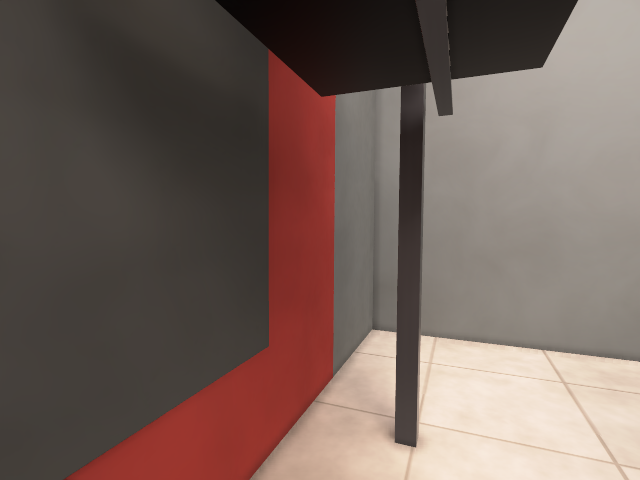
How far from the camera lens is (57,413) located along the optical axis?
43.1 cm

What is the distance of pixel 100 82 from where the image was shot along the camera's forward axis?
47.1cm

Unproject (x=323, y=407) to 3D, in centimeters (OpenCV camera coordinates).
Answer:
(1.2, 56.3, 118.6)

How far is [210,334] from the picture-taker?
2.280 ft

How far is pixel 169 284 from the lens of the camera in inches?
23.35

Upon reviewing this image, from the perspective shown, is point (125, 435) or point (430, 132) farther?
point (430, 132)

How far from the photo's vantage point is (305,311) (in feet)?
3.738

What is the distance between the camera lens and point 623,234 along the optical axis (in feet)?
5.232

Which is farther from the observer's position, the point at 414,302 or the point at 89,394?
the point at 414,302

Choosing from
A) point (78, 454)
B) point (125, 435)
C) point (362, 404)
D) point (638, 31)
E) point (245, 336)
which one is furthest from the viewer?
point (638, 31)

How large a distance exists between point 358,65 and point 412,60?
109 millimetres

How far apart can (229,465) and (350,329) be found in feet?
3.023

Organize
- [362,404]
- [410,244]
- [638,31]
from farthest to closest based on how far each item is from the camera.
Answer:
[638,31] → [362,404] → [410,244]

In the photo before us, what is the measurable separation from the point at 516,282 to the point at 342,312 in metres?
0.927

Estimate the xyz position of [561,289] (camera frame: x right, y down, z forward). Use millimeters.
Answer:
(1159, 238, 1693)

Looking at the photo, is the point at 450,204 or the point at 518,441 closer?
the point at 518,441

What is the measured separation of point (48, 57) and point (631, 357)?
7.330 feet

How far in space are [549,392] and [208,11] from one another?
1.584m

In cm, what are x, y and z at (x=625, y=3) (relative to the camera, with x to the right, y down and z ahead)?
(134.7, -104.3, 155.4)

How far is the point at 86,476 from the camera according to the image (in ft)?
1.549

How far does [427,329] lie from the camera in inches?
76.04

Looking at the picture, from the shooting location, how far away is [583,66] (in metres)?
1.620

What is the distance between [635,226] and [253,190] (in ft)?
5.706
